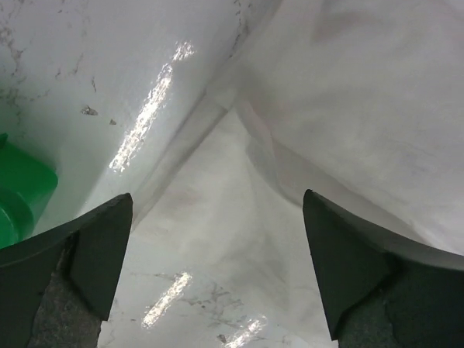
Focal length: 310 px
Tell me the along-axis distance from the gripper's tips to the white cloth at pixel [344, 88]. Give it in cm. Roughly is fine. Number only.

6

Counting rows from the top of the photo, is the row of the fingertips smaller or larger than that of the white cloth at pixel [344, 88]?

larger

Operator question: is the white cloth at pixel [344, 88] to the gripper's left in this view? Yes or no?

no

